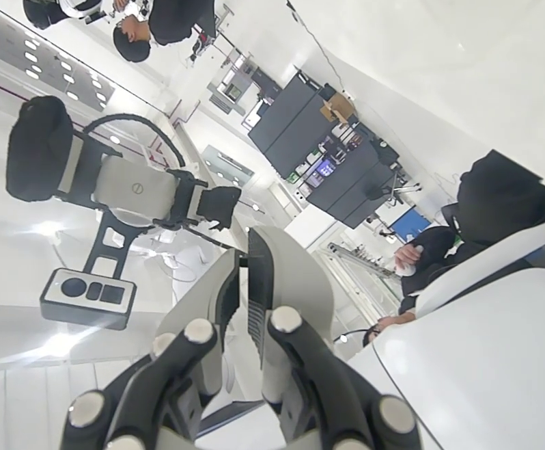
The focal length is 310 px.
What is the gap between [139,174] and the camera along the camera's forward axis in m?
0.239

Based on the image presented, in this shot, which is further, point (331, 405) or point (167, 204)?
point (167, 204)

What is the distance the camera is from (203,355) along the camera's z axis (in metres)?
0.077

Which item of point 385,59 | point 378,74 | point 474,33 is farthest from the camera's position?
point 378,74

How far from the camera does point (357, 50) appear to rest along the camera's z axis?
34.9 cm

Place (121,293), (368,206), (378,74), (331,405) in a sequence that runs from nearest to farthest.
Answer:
1. (331,405)
2. (121,293)
3. (378,74)
4. (368,206)

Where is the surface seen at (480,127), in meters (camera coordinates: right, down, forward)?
(0.167, -0.077, 0.274)

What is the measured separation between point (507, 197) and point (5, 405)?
16.607 feet

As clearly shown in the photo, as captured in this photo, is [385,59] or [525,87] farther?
[385,59]

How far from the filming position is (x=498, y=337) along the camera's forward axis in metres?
0.323

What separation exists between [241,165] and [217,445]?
653.4 centimetres

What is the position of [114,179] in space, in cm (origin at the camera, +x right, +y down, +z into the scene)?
(-12.6, -3.5, 23.1)

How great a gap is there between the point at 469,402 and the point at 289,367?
334 mm

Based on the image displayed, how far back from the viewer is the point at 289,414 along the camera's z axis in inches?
3.23

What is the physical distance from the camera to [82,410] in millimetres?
61

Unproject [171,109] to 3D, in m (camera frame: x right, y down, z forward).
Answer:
(-2.189, -2.445, 6.477)

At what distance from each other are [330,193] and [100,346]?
423.4 cm

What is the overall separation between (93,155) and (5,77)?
7.657m

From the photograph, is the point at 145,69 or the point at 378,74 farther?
the point at 145,69

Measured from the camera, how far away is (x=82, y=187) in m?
0.213

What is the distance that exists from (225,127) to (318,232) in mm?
2864

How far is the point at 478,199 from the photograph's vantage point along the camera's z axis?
0.952 metres

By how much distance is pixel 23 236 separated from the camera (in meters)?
4.058
